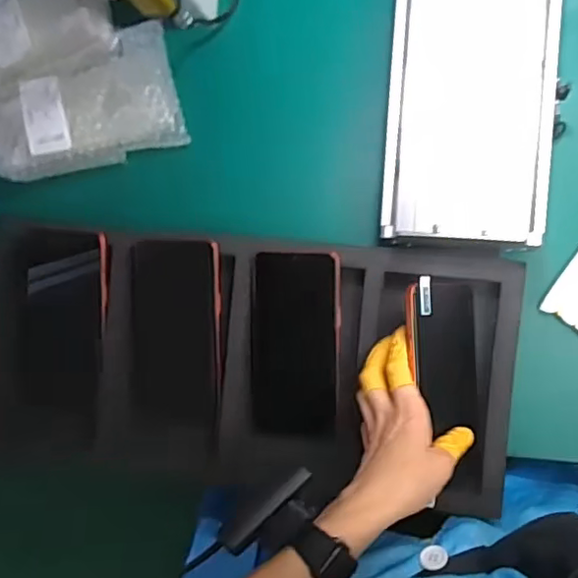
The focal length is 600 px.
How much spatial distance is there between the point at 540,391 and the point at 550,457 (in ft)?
0.208

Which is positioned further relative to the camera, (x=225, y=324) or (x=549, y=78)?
(x=225, y=324)

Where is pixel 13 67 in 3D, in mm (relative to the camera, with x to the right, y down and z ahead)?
(-235, -195, 605)

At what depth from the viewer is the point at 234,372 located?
21.08 inches

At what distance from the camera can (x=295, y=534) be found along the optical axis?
378mm

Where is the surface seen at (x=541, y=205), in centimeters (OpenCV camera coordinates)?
(20.8, -6.7, 46.3)

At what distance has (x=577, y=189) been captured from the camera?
51.4 centimetres

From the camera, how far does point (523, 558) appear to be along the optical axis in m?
0.359

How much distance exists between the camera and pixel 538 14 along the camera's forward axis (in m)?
0.456

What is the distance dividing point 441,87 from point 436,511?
13.83 inches

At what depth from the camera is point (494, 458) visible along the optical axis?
1.553 ft

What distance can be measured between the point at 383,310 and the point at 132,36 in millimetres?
350

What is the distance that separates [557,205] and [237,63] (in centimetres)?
33.9

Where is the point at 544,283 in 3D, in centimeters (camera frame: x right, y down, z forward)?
(23.8, -0.4, 51.9)

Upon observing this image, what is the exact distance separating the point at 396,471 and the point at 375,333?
140 mm

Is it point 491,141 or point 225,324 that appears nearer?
point 491,141

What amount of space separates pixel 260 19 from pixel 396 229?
0.270 meters

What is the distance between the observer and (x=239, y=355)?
0.535 meters

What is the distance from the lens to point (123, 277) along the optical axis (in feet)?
1.855

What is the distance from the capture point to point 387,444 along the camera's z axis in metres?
0.424
